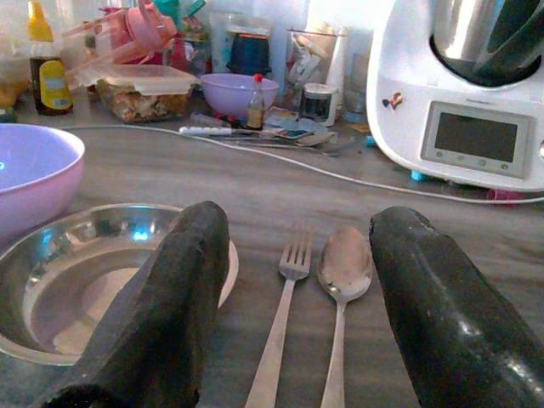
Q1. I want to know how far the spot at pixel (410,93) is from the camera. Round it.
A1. Roughly 17 in

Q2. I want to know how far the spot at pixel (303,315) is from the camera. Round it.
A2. Roughly 8 in

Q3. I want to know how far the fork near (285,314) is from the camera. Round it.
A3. Roughly 8 in

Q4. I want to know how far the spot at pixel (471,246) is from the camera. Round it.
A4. Roughly 12 in

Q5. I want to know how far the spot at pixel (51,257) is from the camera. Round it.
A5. Roughly 8 in

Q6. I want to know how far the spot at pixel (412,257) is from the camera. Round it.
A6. Roughly 3 in

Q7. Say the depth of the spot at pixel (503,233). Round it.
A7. Roughly 13 in

